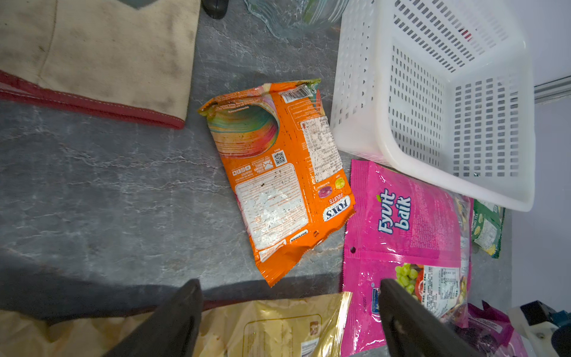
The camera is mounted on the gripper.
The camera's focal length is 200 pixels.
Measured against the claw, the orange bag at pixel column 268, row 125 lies left.
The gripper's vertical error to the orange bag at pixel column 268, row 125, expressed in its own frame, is 4.4 centimetres up.
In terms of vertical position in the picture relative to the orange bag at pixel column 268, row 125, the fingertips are further down.
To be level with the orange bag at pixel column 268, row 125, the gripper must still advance 12.0 centimetres.
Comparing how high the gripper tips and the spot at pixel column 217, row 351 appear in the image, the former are higher.
